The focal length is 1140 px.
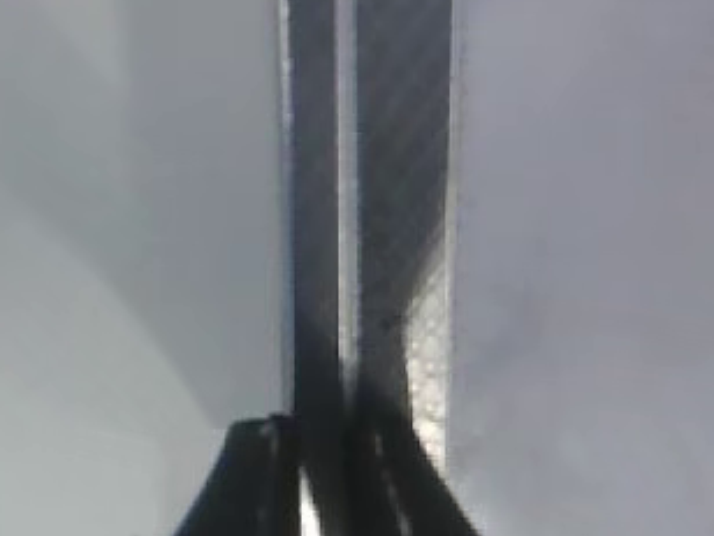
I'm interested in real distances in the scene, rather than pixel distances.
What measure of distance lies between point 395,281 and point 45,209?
1.45 inches

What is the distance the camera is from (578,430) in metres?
0.13

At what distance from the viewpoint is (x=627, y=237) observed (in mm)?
122

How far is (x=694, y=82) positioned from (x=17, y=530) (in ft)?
0.29

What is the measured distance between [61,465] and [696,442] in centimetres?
7.2

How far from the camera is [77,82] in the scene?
11.1 cm

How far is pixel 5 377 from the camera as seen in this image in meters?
0.12

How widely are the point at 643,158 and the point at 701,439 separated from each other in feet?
0.12

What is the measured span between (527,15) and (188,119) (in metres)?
0.04

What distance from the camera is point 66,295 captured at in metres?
0.12

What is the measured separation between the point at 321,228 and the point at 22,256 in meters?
0.03

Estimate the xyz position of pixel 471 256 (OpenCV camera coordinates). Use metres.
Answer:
(0.012, -0.001, 0.119)

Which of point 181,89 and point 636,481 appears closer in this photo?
point 181,89

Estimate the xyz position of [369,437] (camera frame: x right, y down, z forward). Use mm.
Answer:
(1, 16, 112)

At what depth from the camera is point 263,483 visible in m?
0.10

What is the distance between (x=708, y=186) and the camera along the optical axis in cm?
12.1

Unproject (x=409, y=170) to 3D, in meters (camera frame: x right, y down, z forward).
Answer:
(0.005, -0.010, 0.112)

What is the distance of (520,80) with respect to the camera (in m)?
0.11

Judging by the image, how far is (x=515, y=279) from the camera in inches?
4.79
